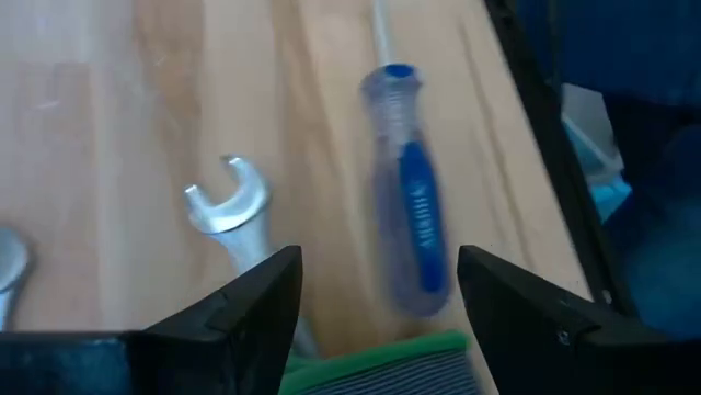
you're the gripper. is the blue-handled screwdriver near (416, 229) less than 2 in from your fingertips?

Yes.

